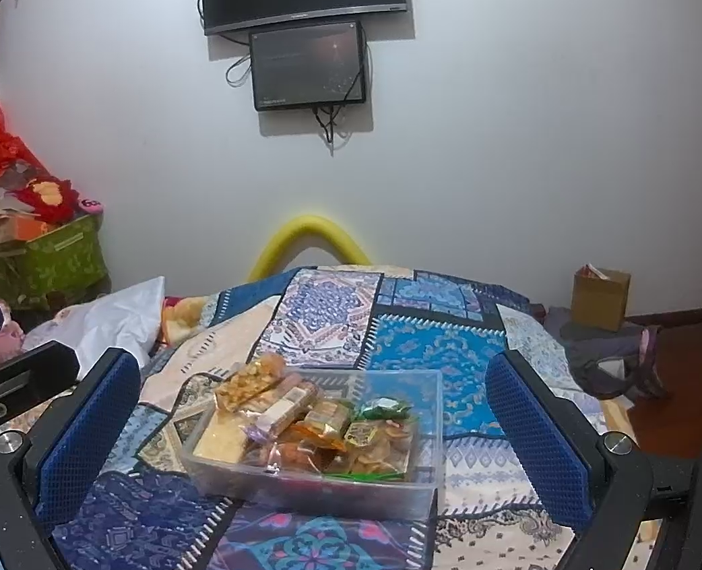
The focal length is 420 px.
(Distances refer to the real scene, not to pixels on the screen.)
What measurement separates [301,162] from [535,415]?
1.476m

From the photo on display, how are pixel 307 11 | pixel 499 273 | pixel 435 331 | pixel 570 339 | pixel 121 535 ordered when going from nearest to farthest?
pixel 121 535 → pixel 435 331 → pixel 307 11 → pixel 570 339 → pixel 499 273

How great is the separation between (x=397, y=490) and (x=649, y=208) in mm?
1643

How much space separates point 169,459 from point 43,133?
187.6cm

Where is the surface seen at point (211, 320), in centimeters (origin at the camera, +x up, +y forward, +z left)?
(-8.1, 87.2, 30.0)

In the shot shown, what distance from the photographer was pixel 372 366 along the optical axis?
0.592m

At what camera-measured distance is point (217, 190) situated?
154.9cm

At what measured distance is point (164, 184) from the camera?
1.559 m

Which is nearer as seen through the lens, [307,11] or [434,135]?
[307,11]

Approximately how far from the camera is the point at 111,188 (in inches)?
62.65

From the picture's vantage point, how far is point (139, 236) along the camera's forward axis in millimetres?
1672

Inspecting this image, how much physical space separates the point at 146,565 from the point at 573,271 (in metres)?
1.670

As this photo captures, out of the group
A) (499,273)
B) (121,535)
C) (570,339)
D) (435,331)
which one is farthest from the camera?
(499,273)

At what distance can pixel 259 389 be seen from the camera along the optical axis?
0.426 metres

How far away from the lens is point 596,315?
4.152 ft

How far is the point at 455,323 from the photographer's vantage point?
687 mm

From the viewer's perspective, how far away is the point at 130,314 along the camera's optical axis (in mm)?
987

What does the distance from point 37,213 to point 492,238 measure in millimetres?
1815

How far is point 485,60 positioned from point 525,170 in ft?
1.372

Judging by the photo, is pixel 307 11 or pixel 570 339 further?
pixel 570 339

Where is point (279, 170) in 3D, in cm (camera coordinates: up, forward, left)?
(42.5, 149.3, 26.2)

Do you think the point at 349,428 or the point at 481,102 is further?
the point at 481,102

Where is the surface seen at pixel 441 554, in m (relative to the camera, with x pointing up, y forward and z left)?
(-0.249, 0.319, -0.088)
